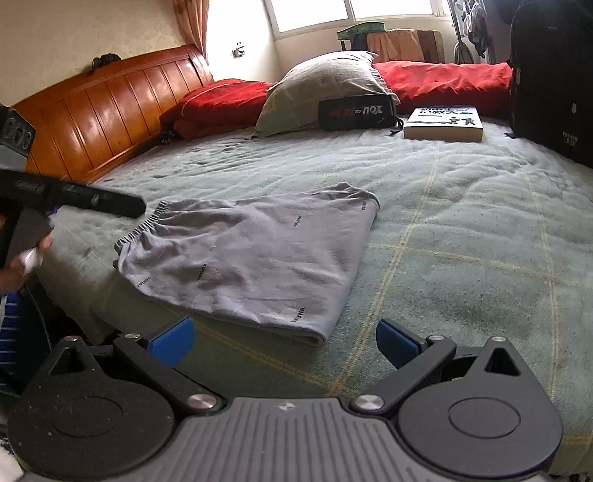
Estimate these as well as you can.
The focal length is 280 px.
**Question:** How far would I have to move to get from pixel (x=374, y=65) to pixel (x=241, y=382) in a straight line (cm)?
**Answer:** Approximately 125.5 centimetres.

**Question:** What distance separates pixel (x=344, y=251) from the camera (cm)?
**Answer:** I'd say 26.4 centimetres.

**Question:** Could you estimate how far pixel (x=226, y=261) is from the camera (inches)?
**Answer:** Pixel (x=226, y=261) sits about 11.0 inches away.

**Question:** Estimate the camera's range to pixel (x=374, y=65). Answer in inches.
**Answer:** Maybe 40.1 inches.

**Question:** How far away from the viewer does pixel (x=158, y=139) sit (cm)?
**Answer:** About 133.2 centimetres.

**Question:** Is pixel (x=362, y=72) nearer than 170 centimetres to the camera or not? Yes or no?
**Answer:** Yes.

